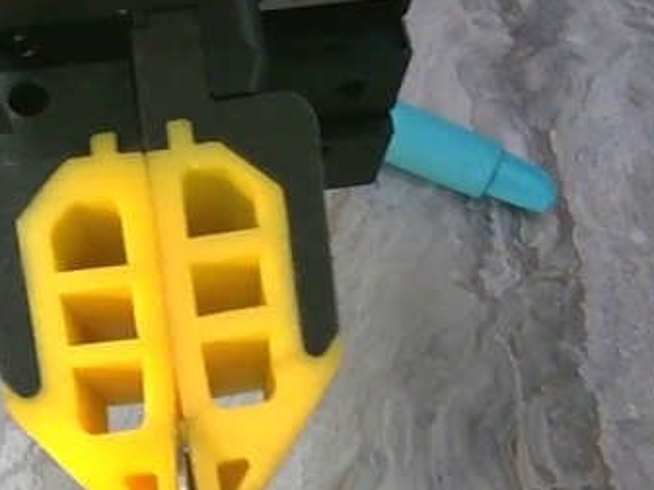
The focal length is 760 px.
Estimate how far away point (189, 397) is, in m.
0.11
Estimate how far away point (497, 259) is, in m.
0.39
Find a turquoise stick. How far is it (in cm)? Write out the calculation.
Location: (464, 160)
Endpoints: (459, 190), (482, 135)
Apparent size = √((482 - 459)² + (190 - 135)²) = 60 px
Physical size ≈ 3.1 cm
Depth = focal length · physical size / apparent size = 760 · 3.1 / 60 = 39.3 cm
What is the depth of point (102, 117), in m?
0.11
